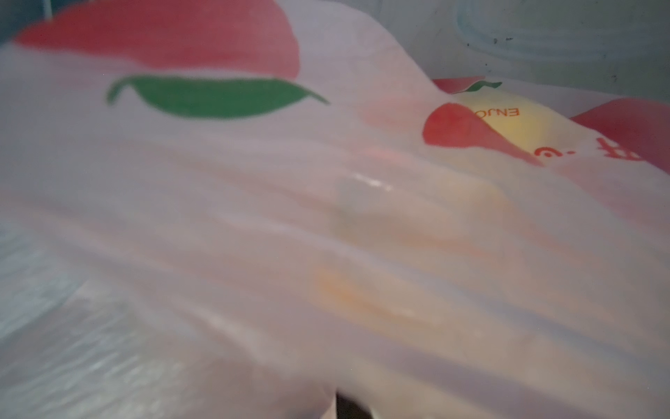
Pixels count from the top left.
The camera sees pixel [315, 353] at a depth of 0.108 metres.
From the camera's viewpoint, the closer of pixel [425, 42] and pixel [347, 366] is pixel [347, 366].
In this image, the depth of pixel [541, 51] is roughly 0.167 metres.
